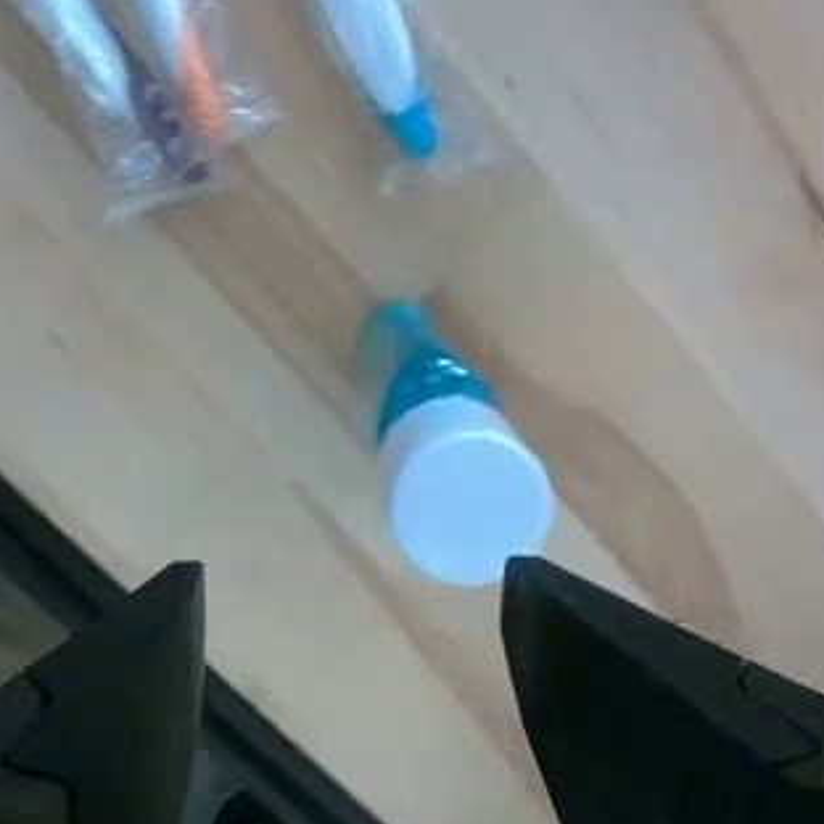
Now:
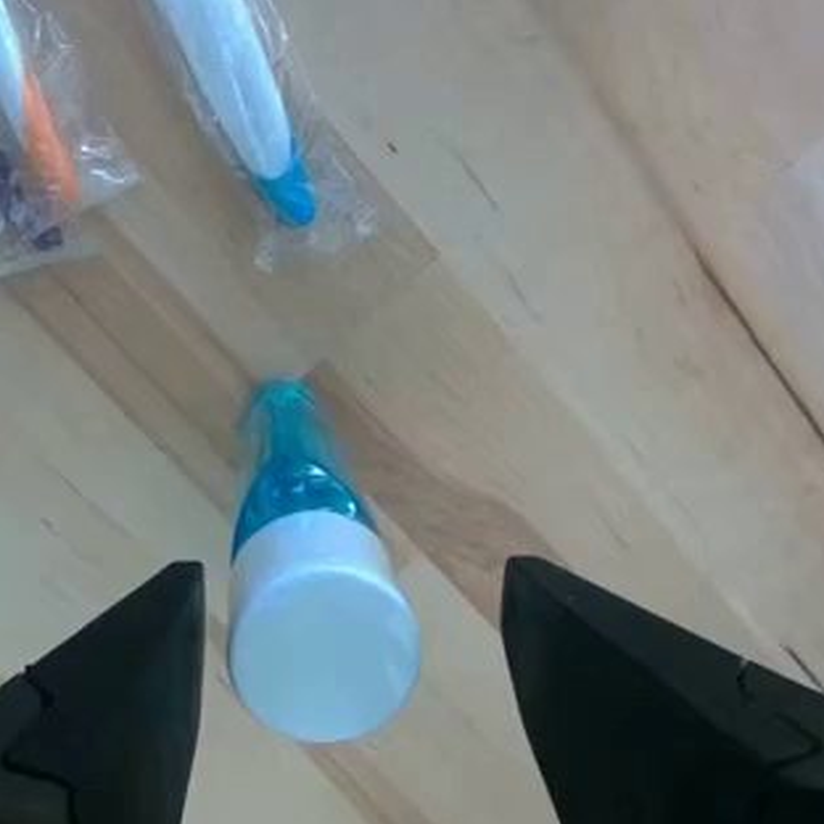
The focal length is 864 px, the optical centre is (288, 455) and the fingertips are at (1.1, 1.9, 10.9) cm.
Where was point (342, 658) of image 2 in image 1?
[480, 507]
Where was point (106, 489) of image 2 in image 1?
[239, 400]
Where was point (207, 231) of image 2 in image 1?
[336, 163]
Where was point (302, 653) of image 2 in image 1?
[451, 501]
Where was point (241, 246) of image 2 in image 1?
[368, 177]
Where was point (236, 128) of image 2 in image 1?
[366, 66]
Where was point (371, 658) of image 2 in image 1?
[513, 501]
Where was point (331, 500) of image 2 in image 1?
[465, 386]
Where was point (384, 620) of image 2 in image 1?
[522, 472]
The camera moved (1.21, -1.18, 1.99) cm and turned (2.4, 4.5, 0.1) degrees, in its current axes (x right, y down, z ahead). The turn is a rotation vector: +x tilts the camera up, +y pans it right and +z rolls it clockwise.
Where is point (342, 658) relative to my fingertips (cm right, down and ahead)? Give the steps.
In image 1: (480, 507)
Lens distortion: small
Without the rotation = (480, 507) rotated by (-2.4, -4.5, -0.1) degrees = (411, 542)
Shift in y = 542 - 658 = -116 px
Pixels from centre = 542 - 455 = 87 px
Depth = (focal length × move down - pixels from centre × move ahead) / shift = (864 × (-1.18) - 87 × 1.99) / (-116) = (-1019.52 - 173.13) / (-116) = -1192.65 / (-116) = 10.3 cm
Right of the camera = (x - centre x) × depth / focal length = (342 - 288) × 10.3 / 864 = 0.6 cm
Down from the camera = (y - centre y) × depth / focal length = (658 - 455) × 10.3 / 864 = 2.4 cm
From the fingertips = (right, down, depth) - fingertips = (0.6, 2.4, 10.3) - (1.1, 1.9, 10.9) = (-0.5, 0.5, -0.6) cm
Between the fingers? yes
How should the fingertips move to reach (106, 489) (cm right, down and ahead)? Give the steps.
In image 1: (239, 400)
Lens distortion: small
Without the rotation = (239, 400) rotated by (-2.4, -4.5, -0.1) degrees = (171, 436)
Shift in x = 171 - 106 = 65 px
Pixels from centre = 171 - 288 = -117 px
Depth = (focal length × move right - pixels from centre × move ahead) / shift = (864 × 1.21 - (-117) × 1.99) / 65 = (1045.44 - (-232.83)) / 65 = 1278.27 / 65 = 19.7 cm
Right of the camera = (x - centre x) × depth / focal length = (106 - 288) × 19.7 / 864 = -4.1 cm
Down from the camera = (y - centre y) × depth / focal length = (489 - 455) × 19.7 / 864 = 0.8 cm
From the fingertips = (right, down, depth) - fingertips = (-4.1, 0.8, 19.7) - (1.1, 1.9, 10.9) = (-5.2, -1.1, 8.8) cm
Between the fingers? no
